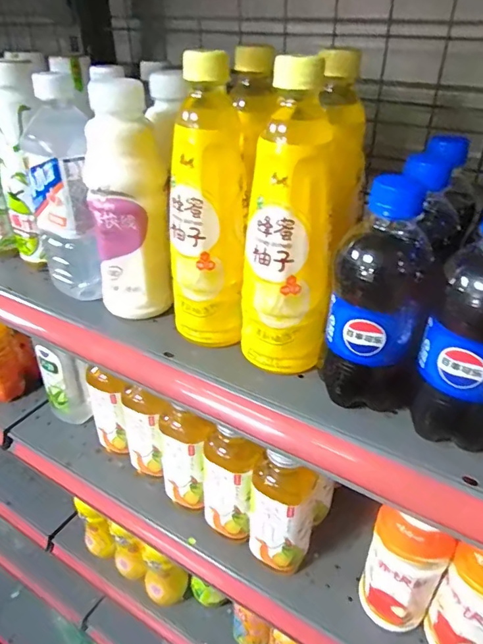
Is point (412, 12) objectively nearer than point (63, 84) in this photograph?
No

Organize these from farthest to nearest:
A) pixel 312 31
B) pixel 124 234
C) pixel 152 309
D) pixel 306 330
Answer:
1. pixel 312 31
2. pixel 152 309
3. pixel 124 234
4. pixel 306 330

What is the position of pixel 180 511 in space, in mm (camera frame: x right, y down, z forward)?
(-79, 246, 603)

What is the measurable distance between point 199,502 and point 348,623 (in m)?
0.204

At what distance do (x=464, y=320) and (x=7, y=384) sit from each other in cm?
67.4

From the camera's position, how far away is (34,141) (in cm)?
39.0

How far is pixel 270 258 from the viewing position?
1.050ft

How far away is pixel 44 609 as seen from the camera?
4.711ft

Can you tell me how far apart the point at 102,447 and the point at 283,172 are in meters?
0.509

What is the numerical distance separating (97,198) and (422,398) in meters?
0.287

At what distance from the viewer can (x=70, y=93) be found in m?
0.385

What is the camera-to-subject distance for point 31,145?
39.4 cm

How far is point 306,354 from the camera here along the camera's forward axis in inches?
14.13

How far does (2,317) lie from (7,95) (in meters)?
0.212

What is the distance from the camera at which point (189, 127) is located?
12.63 inches

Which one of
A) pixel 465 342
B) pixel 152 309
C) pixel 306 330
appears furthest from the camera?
pixel 152 309

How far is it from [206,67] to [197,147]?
0.050 meters

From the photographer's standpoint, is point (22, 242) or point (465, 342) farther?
point (22, 242)

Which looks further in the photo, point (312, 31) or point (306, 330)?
point (312, 31)

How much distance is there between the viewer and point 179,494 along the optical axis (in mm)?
561

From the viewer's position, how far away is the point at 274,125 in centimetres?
29.1

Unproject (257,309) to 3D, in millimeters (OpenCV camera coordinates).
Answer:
(12, -9, 342)

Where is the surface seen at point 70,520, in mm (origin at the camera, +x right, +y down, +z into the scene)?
(-322, 374, 878)
